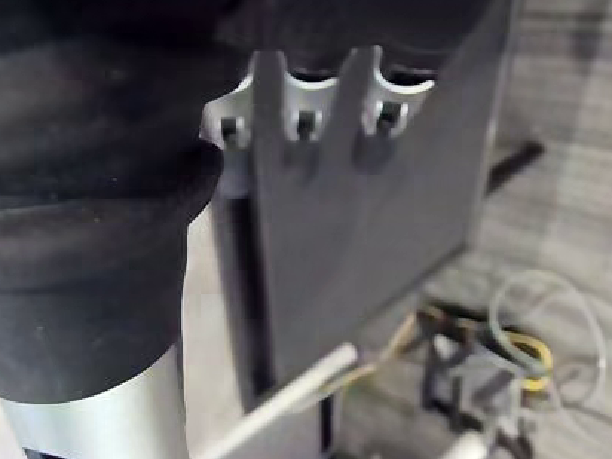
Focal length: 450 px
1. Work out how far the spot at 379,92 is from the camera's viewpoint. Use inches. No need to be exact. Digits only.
5
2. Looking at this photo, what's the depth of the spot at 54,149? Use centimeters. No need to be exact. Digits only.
5
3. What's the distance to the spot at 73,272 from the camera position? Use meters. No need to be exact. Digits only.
0.06
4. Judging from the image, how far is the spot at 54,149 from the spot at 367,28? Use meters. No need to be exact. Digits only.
0.06
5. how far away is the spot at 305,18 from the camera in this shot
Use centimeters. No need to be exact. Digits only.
8
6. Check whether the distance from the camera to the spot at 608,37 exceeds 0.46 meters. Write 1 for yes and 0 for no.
1
